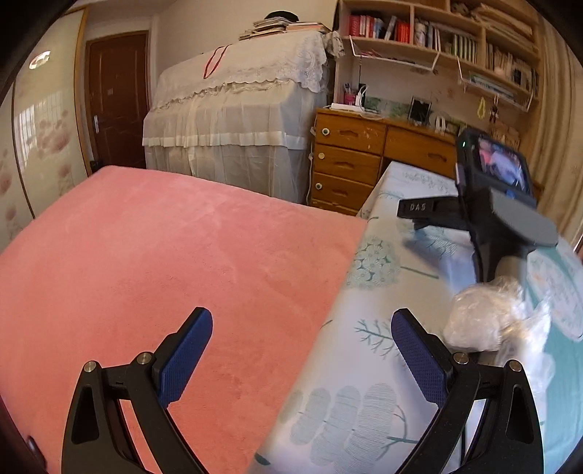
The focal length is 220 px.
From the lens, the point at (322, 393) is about 112 millimeters away.
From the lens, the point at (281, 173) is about 1096 millimeters away.
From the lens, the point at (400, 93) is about 1032 millimeters away.
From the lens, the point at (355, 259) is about 209 millimeters away.
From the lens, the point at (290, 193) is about 1204 millimeters away.
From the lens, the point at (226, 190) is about 591 millimeters away.
